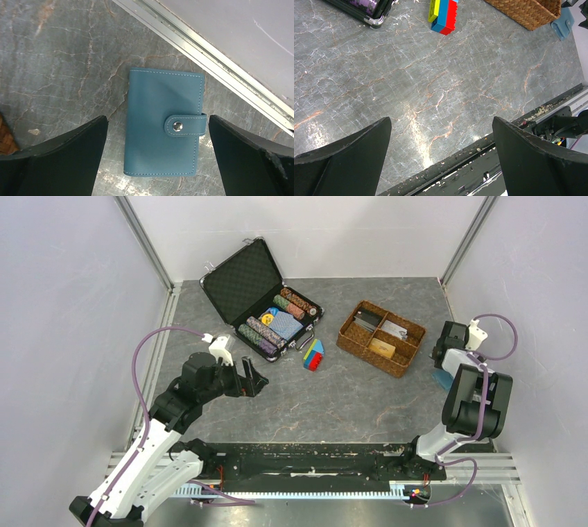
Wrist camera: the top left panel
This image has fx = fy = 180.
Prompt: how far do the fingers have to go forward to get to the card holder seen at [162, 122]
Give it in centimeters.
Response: 0.8 centimeters

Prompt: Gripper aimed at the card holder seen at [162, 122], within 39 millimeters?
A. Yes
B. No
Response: A

